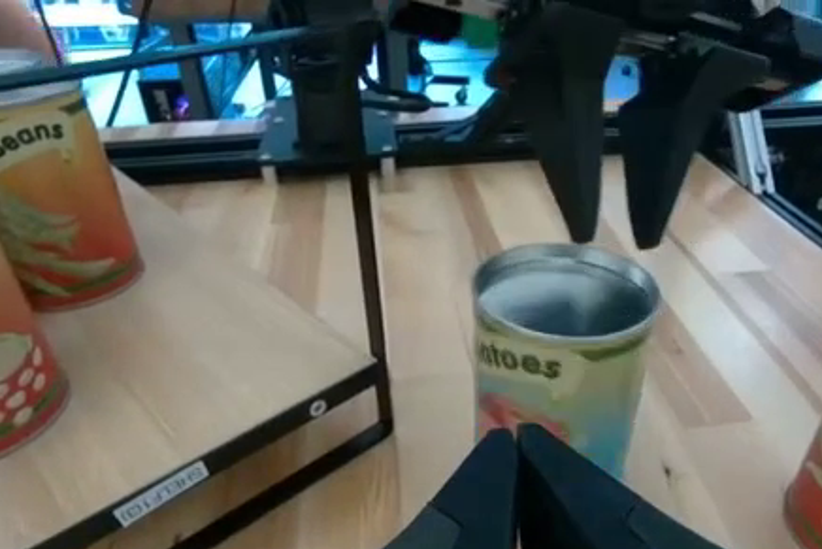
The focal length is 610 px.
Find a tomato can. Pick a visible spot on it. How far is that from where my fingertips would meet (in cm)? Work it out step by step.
Where the fingertips would meet: pixel (511, 453), depth ≈ 11.0 cm
Tomato can: pixel (564, 295), depth ≈ 22.7 cm
Forward = object depth - fingertip depth = 22.7 - 11.0 = 11.7 cm
Right of the fingertips ≈ 3.1 cm
Down from the fingertips ≈ -3.8 cm
Total distance = sqrt(forward^2 + right^2 + down^2) = sqrt(11.7^2 + 3.1^2 + (-3.8)^2) = 12.7 cm
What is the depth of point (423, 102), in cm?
61.9
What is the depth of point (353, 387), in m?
0.268
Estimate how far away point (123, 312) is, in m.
0.303
